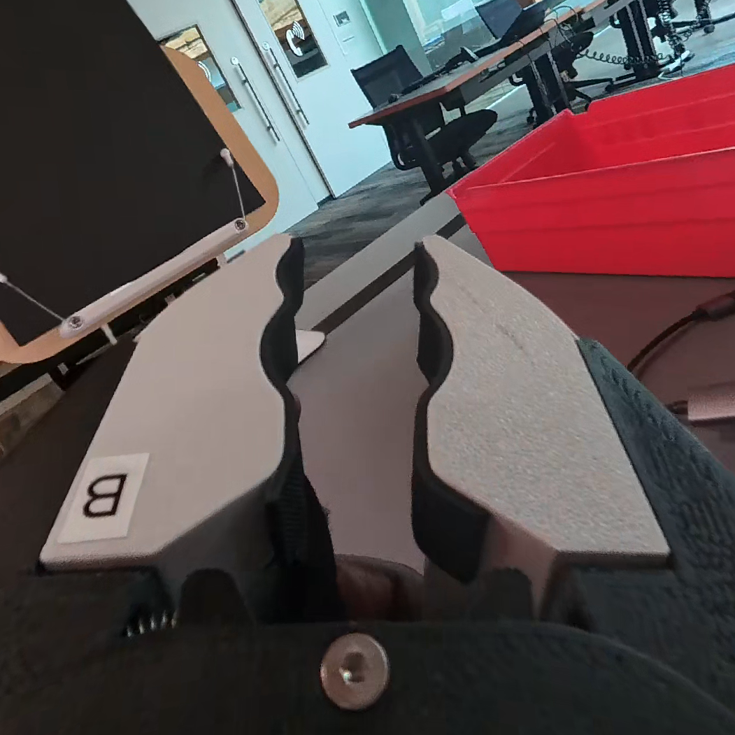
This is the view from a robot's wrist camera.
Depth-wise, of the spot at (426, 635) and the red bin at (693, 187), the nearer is the spot at (426, 635).
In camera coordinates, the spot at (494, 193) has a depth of 19.8 inches.
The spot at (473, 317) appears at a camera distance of 4.2 inches.
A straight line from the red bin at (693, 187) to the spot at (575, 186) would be 3.5 inches long.
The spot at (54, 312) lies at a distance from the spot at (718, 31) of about 206.8 inches.
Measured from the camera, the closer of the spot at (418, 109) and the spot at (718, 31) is the spot at (418, 109).
